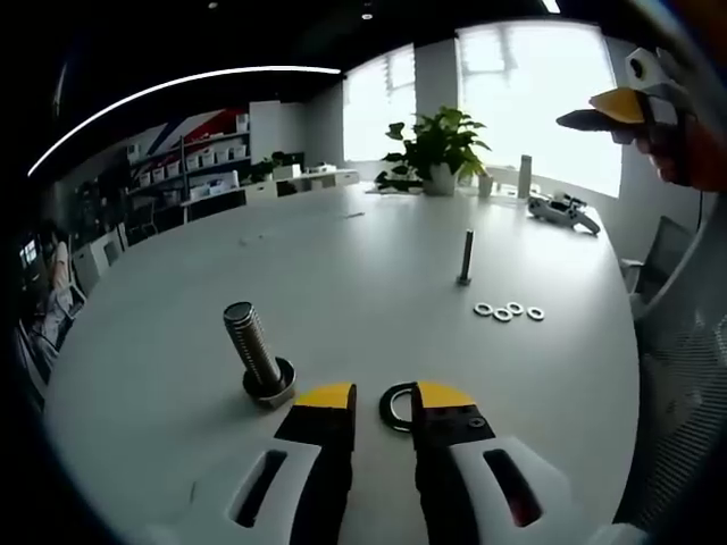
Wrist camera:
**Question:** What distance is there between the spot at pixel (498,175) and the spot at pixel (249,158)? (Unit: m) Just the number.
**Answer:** 4.497

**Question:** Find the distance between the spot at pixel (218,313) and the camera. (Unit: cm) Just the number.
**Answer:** 20.5

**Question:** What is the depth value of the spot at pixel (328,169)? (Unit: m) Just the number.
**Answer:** 3.292

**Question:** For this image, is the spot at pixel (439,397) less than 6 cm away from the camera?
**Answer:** nope

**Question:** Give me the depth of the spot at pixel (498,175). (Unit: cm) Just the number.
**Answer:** 200.4

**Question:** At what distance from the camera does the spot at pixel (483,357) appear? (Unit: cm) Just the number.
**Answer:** 15.8

